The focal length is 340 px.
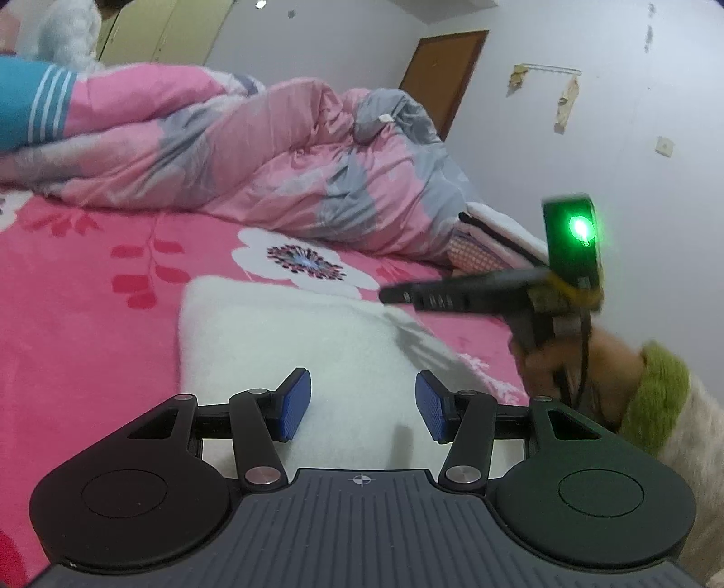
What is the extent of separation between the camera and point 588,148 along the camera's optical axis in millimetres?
1290

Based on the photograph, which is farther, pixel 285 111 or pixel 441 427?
pixel 285 111

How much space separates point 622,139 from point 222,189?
168.8 cm

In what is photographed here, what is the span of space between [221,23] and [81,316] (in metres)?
2.264

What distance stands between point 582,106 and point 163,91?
72.34 inches

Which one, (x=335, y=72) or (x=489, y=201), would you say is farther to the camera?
(x=335, y=72)

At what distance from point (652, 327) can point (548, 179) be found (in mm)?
907

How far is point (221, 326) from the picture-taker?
0.659 feet

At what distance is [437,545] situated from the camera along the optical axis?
4.3cm

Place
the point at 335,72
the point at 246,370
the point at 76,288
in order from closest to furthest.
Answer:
the point at 246,370, the point at 76,288, the point at 335,72

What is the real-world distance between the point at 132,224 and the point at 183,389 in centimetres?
39.8

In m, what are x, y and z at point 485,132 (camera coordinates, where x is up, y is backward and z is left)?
(1.045, -1.858, -0.765)

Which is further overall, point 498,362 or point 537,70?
point 537,70

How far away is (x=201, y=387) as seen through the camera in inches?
6.13

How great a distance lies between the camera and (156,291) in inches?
11.88

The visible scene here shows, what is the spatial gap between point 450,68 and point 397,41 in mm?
709

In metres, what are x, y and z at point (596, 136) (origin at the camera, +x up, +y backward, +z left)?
(0.802, -1.251, -1.154)

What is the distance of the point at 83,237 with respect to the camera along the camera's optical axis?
328 mm

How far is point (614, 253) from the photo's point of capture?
120.2cm

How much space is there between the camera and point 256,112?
55.0 cm

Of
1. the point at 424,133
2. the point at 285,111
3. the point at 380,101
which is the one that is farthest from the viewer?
the point at 424,133

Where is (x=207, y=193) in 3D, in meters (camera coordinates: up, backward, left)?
(0.187, -0.542, 0.279)

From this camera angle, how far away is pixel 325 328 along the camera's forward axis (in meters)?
0.231
